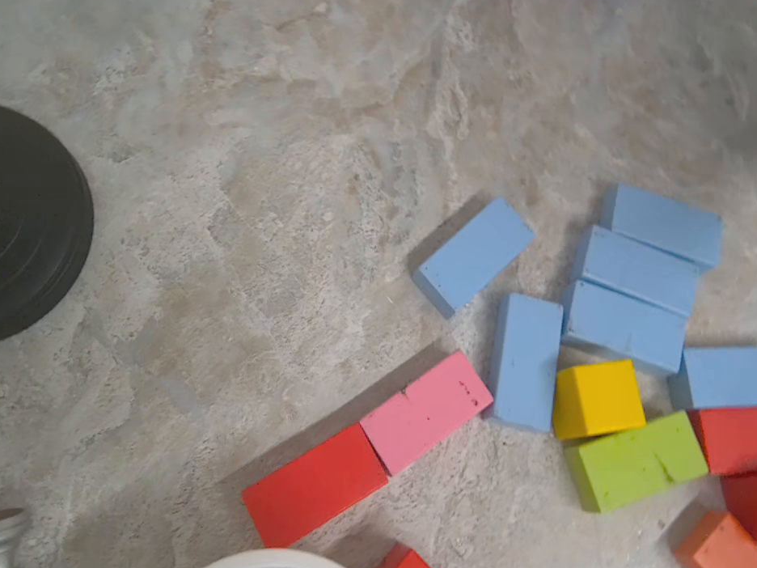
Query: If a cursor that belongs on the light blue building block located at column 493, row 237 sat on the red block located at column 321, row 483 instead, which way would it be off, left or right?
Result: left
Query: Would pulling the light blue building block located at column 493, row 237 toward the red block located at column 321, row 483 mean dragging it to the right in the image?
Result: no
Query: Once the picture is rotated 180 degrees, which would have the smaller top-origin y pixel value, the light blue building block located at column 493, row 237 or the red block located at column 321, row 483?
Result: the red block
